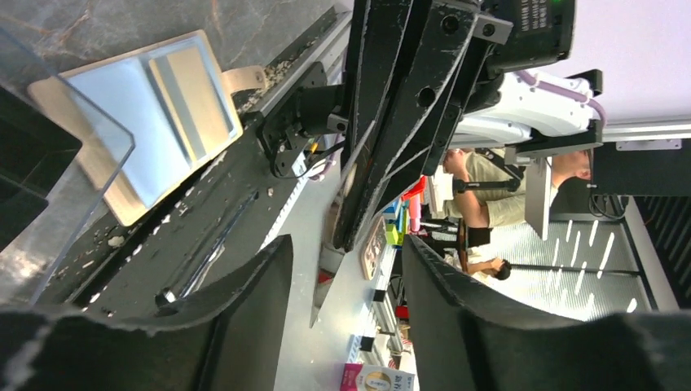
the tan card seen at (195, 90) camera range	0.305 m
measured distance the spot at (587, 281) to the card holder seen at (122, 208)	4.925 m
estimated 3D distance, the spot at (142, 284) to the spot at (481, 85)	0.316 m
